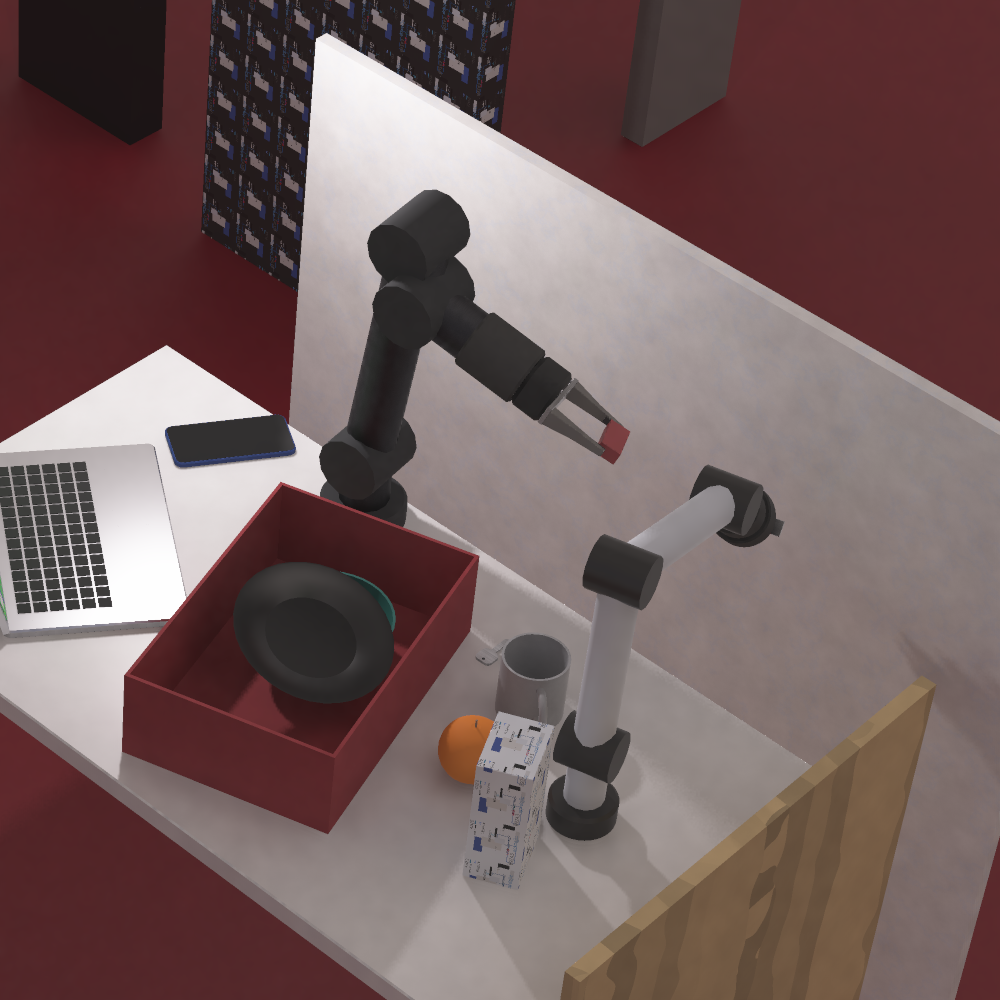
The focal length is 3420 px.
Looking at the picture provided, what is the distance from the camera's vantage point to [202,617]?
3.945 metres

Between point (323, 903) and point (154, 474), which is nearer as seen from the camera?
point (323, 903)

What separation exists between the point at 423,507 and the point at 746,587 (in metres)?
0.562

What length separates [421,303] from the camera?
384.5 cm

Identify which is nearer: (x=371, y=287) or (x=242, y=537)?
(x=242, y=537)

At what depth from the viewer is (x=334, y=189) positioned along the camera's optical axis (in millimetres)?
4472

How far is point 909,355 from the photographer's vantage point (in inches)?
233.27

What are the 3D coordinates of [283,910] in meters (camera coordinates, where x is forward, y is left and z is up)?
(3.714, 0.235, -0.446)

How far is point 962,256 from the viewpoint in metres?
6.161

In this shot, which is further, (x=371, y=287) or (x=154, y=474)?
(x=371, y=287)

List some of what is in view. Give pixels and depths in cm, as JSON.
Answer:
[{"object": "box", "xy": [508, 800], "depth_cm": 367.3}, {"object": "block", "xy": [613, 441], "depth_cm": 387.5}]

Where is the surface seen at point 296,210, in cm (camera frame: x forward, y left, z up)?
(578.9, 34.4, 49.0)

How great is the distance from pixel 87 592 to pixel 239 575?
18.2 centimetres

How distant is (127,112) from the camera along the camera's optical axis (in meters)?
6.130

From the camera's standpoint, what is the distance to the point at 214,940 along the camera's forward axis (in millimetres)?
4764

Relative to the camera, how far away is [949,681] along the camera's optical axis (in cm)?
412.0

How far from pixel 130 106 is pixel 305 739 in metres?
2.463

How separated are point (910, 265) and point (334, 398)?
69.31 inches
